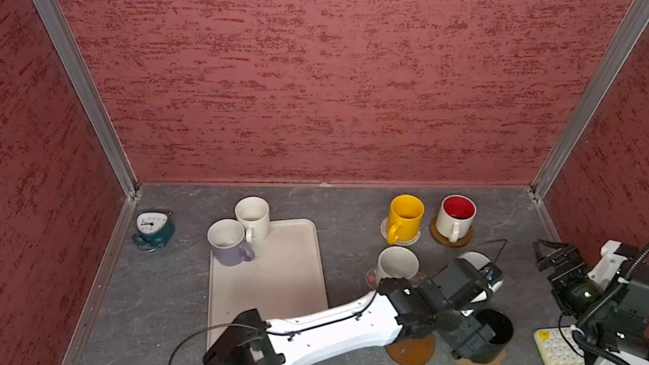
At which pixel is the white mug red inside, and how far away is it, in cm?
(455, 220), 105.1 cm
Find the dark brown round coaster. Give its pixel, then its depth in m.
(433, 231), 1.126 m
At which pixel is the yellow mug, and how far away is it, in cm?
(406, 211), 108.2 cm
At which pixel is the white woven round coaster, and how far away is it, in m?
(384, 224), 1.135 m
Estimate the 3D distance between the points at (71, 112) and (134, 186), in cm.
30.6
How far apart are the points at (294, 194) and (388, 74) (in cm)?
42.5
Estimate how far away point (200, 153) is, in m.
1.190
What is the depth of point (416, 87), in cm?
101.6
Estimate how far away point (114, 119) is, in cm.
110.6
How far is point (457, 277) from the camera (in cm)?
60.8
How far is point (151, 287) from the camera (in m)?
1.030
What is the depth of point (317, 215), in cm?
117.4
